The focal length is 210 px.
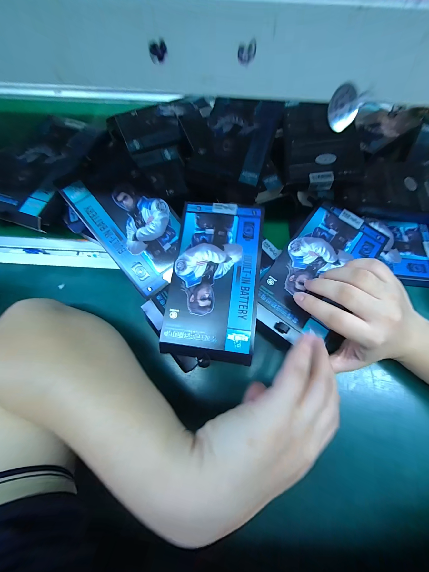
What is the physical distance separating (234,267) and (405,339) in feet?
0.602

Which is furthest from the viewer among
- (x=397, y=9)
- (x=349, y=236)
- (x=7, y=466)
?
(x=349, y=236)

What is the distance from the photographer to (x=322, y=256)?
0.818ft

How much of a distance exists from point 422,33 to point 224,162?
194 millimetres

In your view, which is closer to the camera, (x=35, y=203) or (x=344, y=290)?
(x=344, y=290)

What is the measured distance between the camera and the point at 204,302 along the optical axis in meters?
0.220

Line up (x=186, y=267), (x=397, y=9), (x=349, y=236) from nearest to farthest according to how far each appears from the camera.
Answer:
(x=397, y=9) < (x=186, y=267) < (x=349, y=236)

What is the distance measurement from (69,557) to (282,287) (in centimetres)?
27.0

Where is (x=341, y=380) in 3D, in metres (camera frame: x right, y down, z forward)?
(0.142, 0.106, 0.239)

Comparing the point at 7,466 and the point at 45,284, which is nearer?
the point at 7,466

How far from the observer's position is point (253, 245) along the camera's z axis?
232 mm

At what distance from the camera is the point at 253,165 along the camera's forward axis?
0.270 m

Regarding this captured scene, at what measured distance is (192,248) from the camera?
23.6 cm

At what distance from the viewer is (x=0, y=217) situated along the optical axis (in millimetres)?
247

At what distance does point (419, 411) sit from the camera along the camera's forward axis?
0.224 m

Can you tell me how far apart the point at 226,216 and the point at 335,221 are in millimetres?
135

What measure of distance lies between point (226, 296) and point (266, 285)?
0.165 feet

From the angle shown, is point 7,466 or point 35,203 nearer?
point 7,466

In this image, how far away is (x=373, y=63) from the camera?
0.367 feet

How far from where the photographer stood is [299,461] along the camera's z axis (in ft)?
0.421

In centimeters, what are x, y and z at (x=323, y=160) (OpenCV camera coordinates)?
(14.1, -16.2, 27.5)

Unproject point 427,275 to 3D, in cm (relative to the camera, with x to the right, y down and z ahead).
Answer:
(26.2, -1.3, 26.2)

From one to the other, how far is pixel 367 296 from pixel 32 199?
1.232 feet
